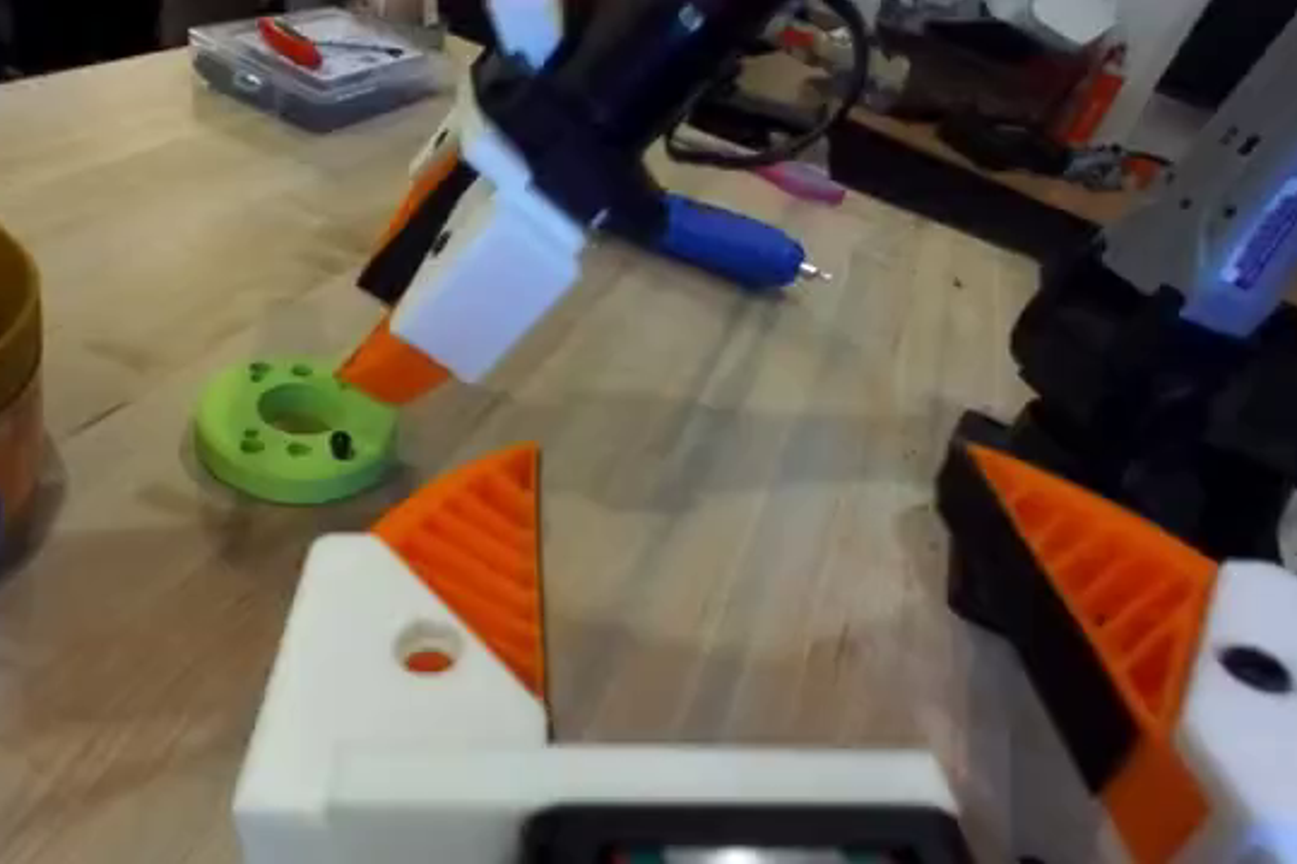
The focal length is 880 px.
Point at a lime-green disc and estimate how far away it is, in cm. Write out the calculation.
Pixel: (294, 434)
Edges: (195, 422), (394, 438)
Size in pixels = sqrt((394 - 195)^2 + (438 - 422)^2) = 200 px
Real size ≈ 8.5 cm
Distance from the camera = focal length * real size / size in pixels = 880 * 8.5 / 200 = 37.4 cm
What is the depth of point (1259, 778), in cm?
9.4
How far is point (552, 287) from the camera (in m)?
0.288
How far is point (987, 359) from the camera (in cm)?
66.4
